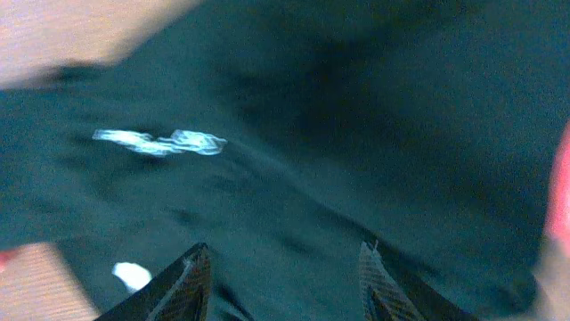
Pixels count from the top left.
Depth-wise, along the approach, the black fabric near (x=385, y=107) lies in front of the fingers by 17.1cm.
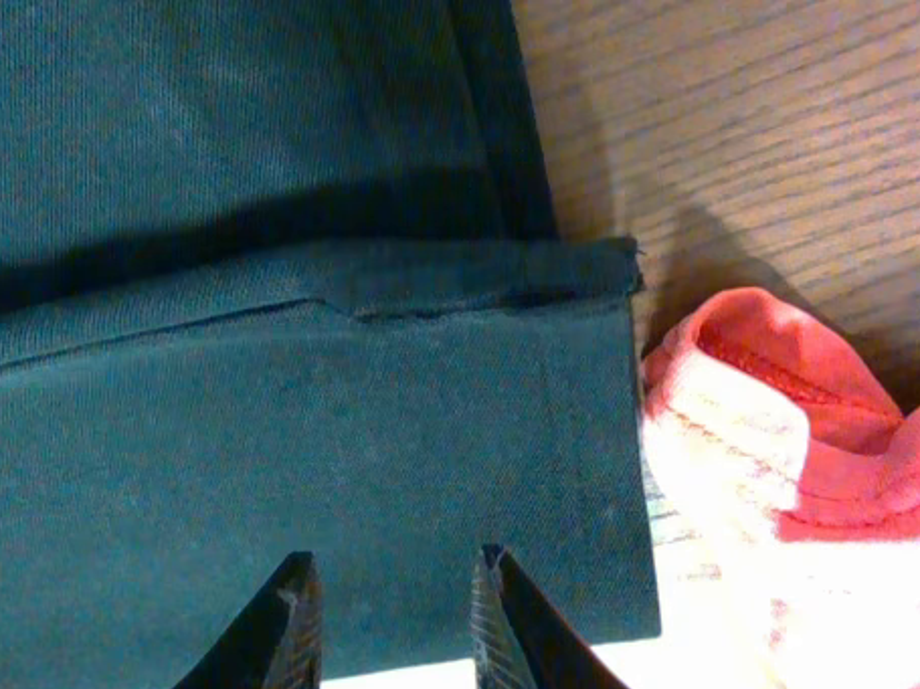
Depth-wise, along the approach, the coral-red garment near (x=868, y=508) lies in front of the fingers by 3.0cm.
